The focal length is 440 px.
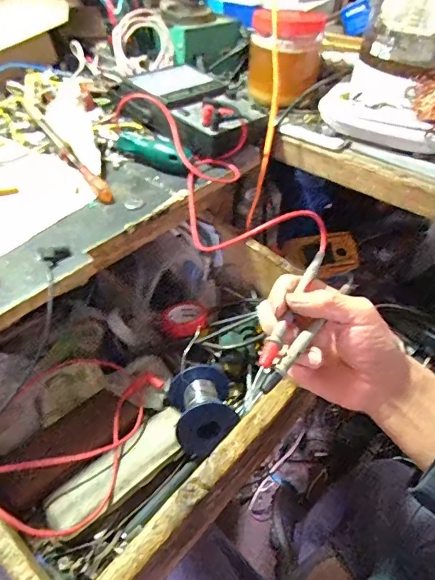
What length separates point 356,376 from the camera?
364 millimetres

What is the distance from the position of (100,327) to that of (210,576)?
30.7 centimetres

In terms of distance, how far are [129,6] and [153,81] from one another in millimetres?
168

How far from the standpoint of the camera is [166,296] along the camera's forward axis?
21.97 inches

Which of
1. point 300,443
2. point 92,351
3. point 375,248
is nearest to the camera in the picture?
point 92,351

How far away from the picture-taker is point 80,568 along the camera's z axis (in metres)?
0.377

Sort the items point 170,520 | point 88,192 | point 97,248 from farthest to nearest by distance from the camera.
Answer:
point 88,192
point 97,248
point 170,520

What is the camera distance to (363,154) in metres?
0.517

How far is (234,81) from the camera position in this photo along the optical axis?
0.671 metres

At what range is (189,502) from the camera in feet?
1.114

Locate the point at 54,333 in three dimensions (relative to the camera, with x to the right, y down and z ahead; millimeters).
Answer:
(-187, 50, 504)

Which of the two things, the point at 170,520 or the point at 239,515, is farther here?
the point at 239,515

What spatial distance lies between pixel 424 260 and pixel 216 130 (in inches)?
20.92

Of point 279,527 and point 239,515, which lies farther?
point 239,515

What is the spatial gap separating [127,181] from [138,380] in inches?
8.64

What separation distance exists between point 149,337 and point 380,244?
0.543 meters

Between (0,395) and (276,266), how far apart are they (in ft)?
1.072

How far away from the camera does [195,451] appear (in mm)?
438

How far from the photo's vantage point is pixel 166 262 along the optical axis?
0.563m

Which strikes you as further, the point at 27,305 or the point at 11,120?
the point at 11,120

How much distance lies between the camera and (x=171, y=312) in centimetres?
54.4

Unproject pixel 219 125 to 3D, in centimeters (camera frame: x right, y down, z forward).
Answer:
(0.2, -18.8, 50.2)

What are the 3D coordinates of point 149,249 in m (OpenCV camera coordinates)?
(-0.088, -0.052, 0.562)
